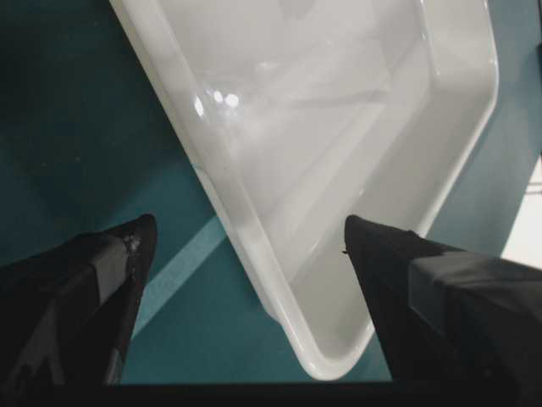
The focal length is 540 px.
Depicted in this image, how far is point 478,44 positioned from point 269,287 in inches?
10.61

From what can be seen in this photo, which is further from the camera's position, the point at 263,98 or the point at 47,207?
the point at 263,98

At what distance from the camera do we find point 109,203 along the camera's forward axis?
0.183 meters

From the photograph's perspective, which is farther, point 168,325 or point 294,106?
point 294,106

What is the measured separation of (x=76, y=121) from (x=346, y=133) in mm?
169

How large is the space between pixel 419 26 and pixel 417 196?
0.443 ft

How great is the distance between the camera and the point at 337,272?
10.74 inches

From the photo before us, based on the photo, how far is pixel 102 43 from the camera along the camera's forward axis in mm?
180

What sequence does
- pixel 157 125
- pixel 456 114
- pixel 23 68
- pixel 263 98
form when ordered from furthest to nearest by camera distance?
pixel 456 114 → pixel 263 98 → pixel 157 125 → pixel 23 68

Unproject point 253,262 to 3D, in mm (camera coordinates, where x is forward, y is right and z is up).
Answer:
(192, -3, -22)

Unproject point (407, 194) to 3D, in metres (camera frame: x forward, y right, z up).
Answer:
(0.314, 0.086, 0.003)

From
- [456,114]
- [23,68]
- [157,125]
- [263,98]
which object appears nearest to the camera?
[23,68]

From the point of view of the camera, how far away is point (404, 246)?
0.121 m

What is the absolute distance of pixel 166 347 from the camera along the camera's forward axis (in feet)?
0.671

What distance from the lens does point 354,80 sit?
307mm

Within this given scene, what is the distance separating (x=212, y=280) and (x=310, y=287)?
2.41 inches

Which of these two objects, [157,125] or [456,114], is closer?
[157,125]

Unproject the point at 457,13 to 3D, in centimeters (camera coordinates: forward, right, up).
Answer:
(36.7, 13.5, 12.7)

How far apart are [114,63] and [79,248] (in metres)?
0.091

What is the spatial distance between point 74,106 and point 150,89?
0.032 metres

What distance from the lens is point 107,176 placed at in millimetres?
182

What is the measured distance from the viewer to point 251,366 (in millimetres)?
245

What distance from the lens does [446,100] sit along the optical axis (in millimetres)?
381
